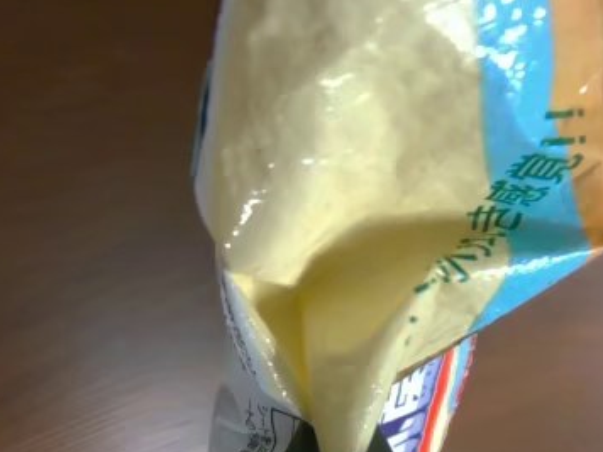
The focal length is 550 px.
8 cm: is the spot at column 177, row 68 farther than that from the camera? -> yes
quick q: the spot at column 129, row 315 under 40 cm from the cam? -> yes
How far off is the spot at column 7, row 410 from whoever took this picture? Tell me briefly. -> Looks like 21.5 cm.
From the camera, how far is the spot at column 127, row 317? Answer in a sentence. -> Its depth is about 19.5 cm.
